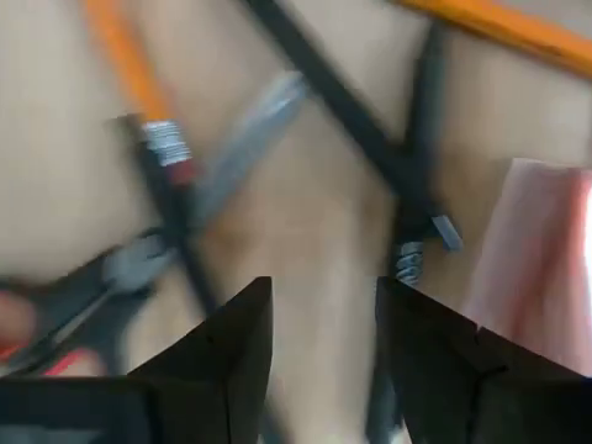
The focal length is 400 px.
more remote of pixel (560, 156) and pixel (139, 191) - Pixel (139, 191)
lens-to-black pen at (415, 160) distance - 12.2 cm
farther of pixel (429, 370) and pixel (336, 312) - Pixel (336, 312)
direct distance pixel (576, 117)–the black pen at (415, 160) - 4.7 cm
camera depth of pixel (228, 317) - 8.0 cm
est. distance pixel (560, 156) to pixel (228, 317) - 10.6 cm
